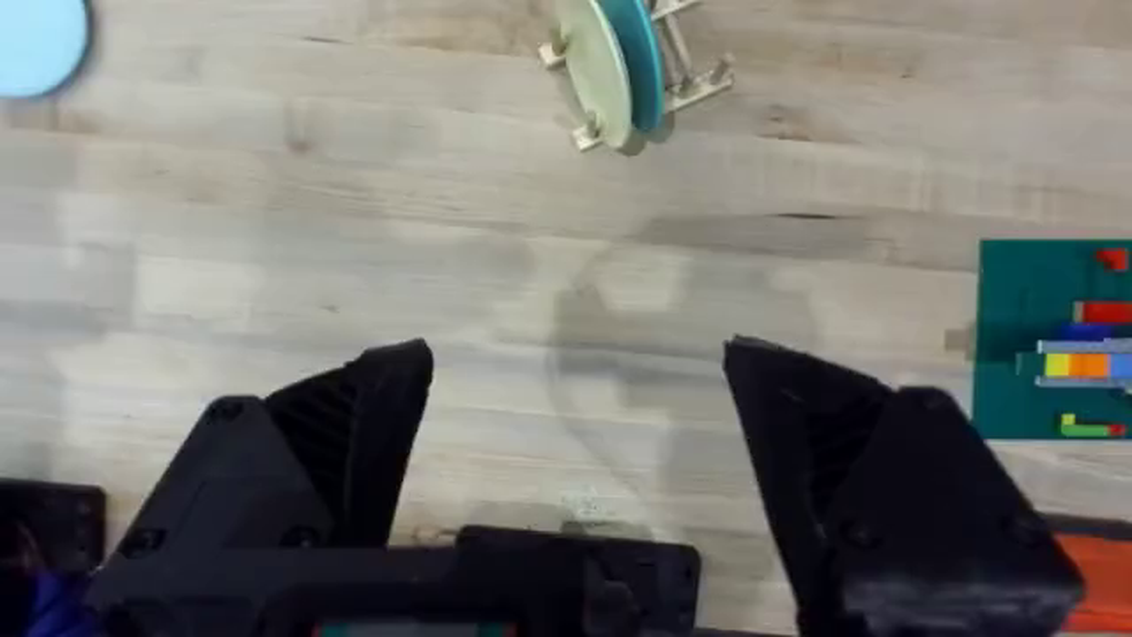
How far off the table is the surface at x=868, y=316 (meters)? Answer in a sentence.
Measured up from the table, the surface at x=868, y=316 is at 0.000 m.
